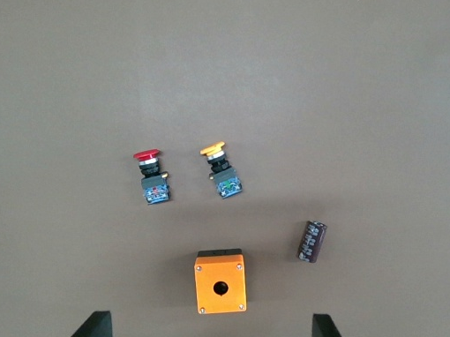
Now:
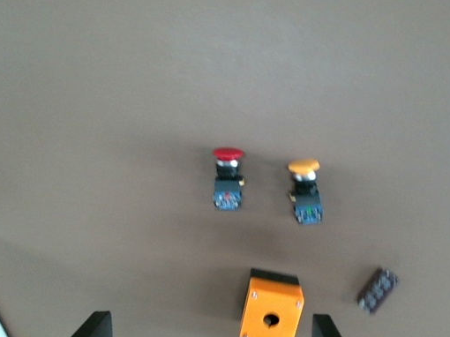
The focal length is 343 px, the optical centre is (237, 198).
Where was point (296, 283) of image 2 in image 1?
[239, 252]
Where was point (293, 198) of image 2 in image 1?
[211, 178]
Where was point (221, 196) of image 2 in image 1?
[150, 191]
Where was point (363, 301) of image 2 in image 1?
[302, 254]
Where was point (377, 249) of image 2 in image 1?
[299, 204]
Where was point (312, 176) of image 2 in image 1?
[221, 154]
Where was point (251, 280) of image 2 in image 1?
[197, 258]
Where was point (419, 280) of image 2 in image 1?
[345, 222]
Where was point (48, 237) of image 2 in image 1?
[12, 272]
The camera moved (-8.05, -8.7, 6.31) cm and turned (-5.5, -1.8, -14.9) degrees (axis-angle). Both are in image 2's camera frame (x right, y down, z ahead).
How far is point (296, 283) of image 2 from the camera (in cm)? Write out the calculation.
Same point in image 1: (239, 252)
Lens distortion: small
Corrected for the turn = (239, 252) rotated by (5.5, 1.8, 14.9) degrees = (240, 219)
Shift in y = 219 − 283 = -64 px
Pixels from centre = 219 − 198 = 21 px
Depth = (focal length × move down − pixels from centre × move ahead) ÷ shift = (343 × (-8.7) − 21 × 6.31) ÷ (-64) = (-2984.1 − 132.51) ÷ (-64) = -3116.61 ÷ (-64) = 48.7 cm
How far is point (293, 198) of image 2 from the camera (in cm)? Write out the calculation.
Same point in image 1: (211, 178)
Lens distortion: small
Corrected for the turn = (211, 178) rotated by (5.5, 1.8, 14.9) degrees = (232, 140)
Shift in x = 232 − 293 = -61 px
Pixels from centre = 232 − 237 = -5 px
Depth = (focal length × move right − pixels from centre × move ahead) ÷ shift = (343 × (-8.05) − (-5) × 6.31) ÷ (-61) = (-2761.15 − (-31.55)) ÷ (-61) = -2729.6 ÷ (-61) = 44.7 cm
